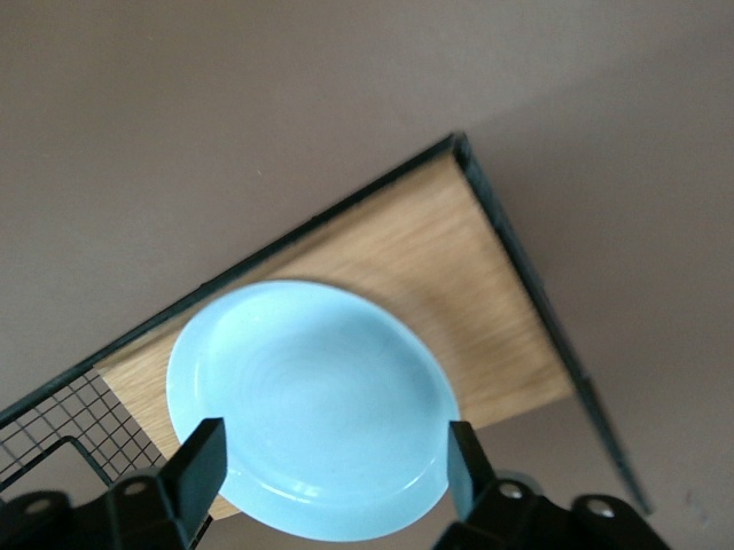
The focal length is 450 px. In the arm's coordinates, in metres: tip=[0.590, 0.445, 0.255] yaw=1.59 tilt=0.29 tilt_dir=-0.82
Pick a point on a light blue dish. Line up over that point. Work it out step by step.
Light blue dish: at (333, 398)
Spot straight below the gripper: (385, 329)
Error right in the image ≈ -0.034 m
Error up in the image ≈ -0.050 m
Image right, in the arm's axes = (cos(yaw), sin(yaw)) = (cos(1.59), sin(1.59)) = (-0.019, 1.000)
Image up, in the arm's axes = (-sin(yaw), cos(yaw)) = (-1.000, -0.019)
Move = error right · image right + error up · image up = -0.034 · (-0.019, 1.000) + (-0.050) · (-1.000, -0.019) = (0.051, -0.033) m
Target = tip + move = (0.590, 0.445) + (0.051, -0.033) = (0.641, 0.412) m
Length of the move = √(0.051² + (-0.033)²) = 0.061 m
Lined up before moving (within 0.02 m)? 0.061 ≥ 0.02, so no
